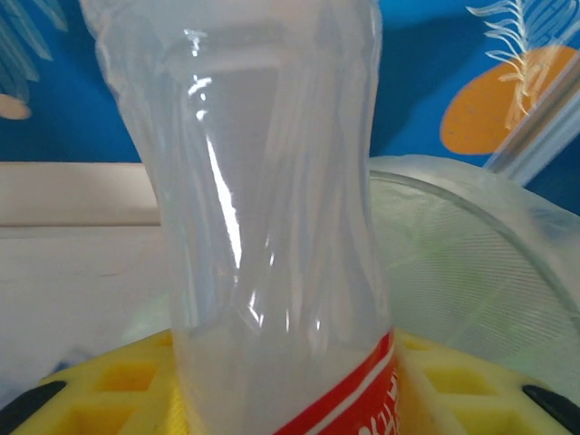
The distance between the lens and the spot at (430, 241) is 319 millimetres.
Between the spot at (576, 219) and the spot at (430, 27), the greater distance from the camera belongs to the spot at (430, 27).
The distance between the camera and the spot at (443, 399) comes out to 60 millimetres.
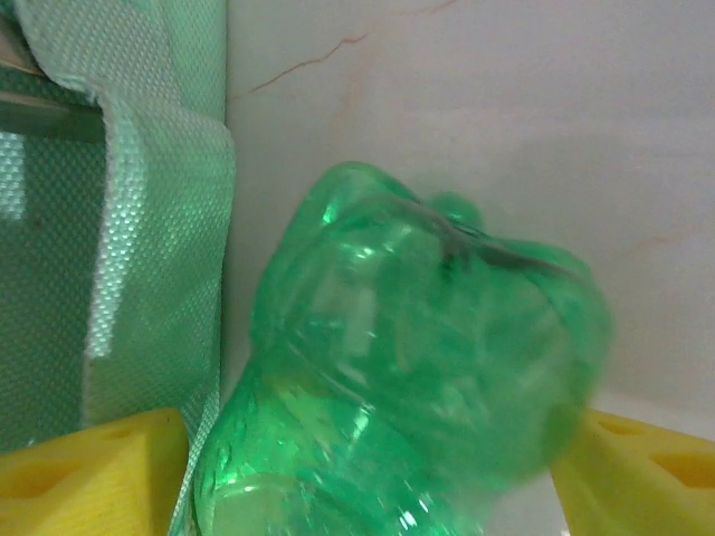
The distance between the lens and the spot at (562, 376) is 87 millimetres.
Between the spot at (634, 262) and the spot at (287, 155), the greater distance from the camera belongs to the spot at (287, 155).
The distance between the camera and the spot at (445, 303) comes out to 88 millimetres.
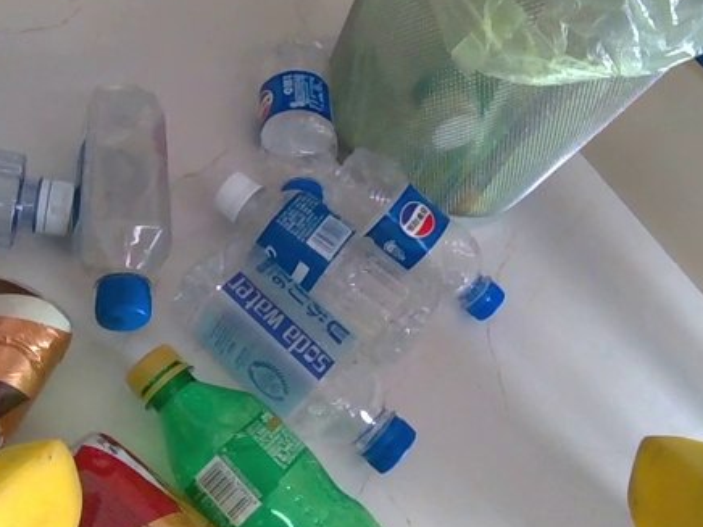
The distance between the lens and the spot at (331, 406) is 354 millimetres.
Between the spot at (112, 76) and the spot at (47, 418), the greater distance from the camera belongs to the spot at (112, 76).
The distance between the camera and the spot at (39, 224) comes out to 355 millimetres.
